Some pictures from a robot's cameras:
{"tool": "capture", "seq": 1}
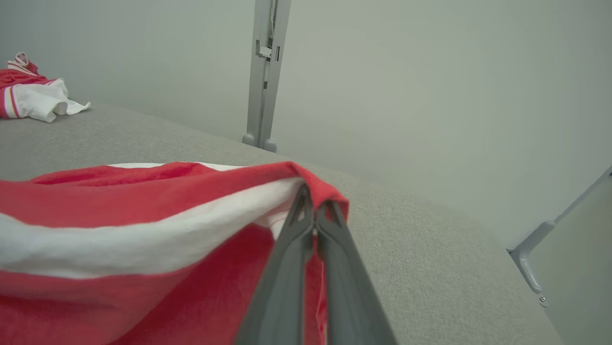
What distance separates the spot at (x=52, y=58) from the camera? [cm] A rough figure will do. 71 cm.
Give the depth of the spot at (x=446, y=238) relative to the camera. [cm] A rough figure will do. 35 cm.
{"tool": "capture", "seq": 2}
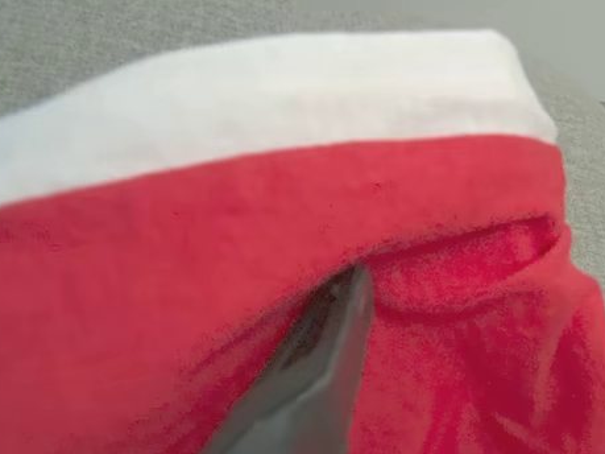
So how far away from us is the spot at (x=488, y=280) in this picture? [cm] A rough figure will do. 11 cm.
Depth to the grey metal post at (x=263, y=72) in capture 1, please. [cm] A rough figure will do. 63 cm.
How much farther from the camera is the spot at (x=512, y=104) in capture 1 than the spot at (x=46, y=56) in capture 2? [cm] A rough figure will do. 37 cm.
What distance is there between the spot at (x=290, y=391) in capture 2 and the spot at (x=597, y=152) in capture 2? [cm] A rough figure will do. 21 cm.
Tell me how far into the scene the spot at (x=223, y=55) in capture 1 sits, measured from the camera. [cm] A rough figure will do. 62 cm.
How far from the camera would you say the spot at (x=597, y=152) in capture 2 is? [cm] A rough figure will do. 25 cm.
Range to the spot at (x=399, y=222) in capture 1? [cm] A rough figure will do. 35 cm.
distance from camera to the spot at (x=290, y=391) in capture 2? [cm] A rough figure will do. 8 cm.
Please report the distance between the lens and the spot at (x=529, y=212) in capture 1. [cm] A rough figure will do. 72 cm.
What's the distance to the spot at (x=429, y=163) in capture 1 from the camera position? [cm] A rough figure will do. 69 cm.
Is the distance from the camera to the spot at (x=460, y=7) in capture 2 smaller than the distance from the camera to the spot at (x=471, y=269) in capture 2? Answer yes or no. No.
